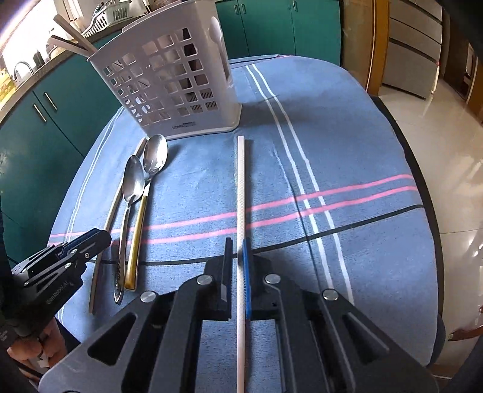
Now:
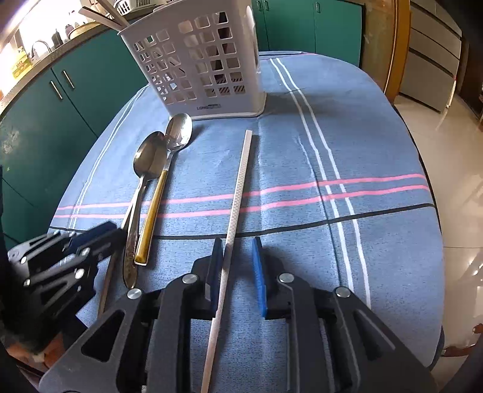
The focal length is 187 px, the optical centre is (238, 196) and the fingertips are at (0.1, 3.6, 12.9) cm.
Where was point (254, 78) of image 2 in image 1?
[225, 92]
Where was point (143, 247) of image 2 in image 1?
[131, 274]
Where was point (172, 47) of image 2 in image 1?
[140, 69]
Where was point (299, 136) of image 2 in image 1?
[275, 148]
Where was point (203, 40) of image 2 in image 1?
[169, 59]
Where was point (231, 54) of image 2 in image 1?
[198, 71]
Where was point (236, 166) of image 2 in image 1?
[212, 187]
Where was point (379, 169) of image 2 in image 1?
[359, 175]
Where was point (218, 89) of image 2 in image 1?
[190, 107]
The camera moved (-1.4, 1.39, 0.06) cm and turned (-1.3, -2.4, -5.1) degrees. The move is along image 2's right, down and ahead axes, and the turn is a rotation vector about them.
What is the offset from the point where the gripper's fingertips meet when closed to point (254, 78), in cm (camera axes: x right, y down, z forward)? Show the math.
Match in image 1: (225, 92)
Lens distortion: too large to triangulate
Depth ≈ 17.3 cm
Right of the camera ≈ 1.7 cm
Down from the camera ≈ -12.8 cm
Offset = (right, down, depth) − fingertips = (1.7, -12.8, 17.3) − (0.1, 3.6, 12.9) = (1.6, -16.4, 4.4) cm
Between the fingers? no
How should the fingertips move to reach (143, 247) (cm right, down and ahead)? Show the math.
Match in image 1: (131, 274)
Lens distortion: too large to triangulate
Depth ≈ 13.8 cm
Right of the camera ≈ -8.0 cm
Down from the camera ≈ 4.3 cm
Offset = (right, down, depth) − fingertips = (-8.0, 4.3, 13.8) − (0.1, 3.6, 12.9) = (-8.1, 0.7, 0.9) cm
Between the fingers? no
